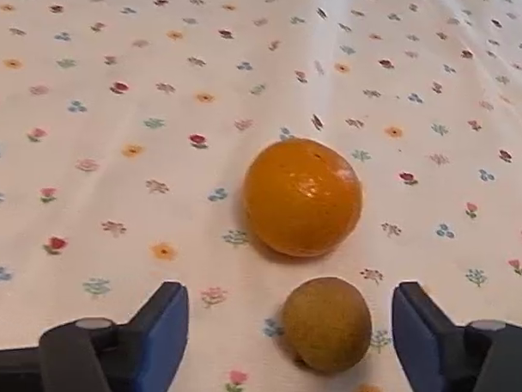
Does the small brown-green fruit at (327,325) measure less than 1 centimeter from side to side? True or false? false
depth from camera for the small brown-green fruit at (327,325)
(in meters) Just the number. 0.171
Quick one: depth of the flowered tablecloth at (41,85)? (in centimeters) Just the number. 25.5
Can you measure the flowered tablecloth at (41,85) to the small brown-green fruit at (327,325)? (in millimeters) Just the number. 161
